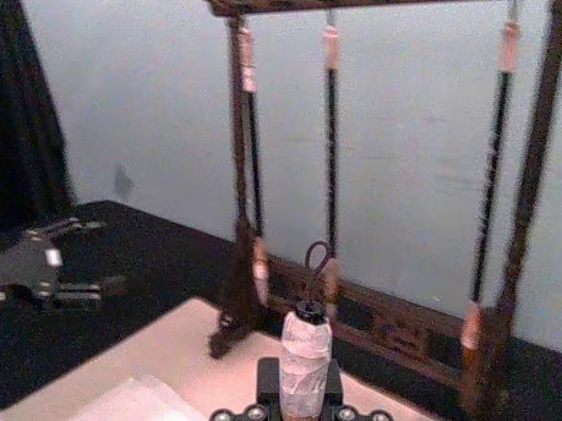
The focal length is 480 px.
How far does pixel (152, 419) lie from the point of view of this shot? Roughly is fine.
Approx. 0.43 meters.
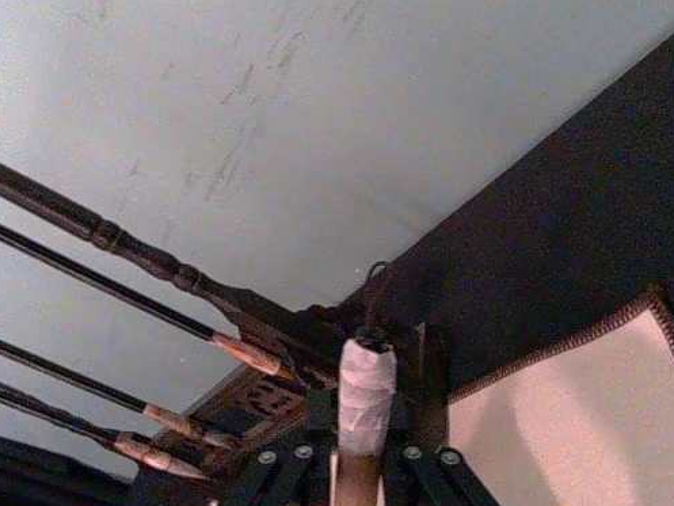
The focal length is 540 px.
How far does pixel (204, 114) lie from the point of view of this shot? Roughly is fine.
Approx. 0.38 meters.
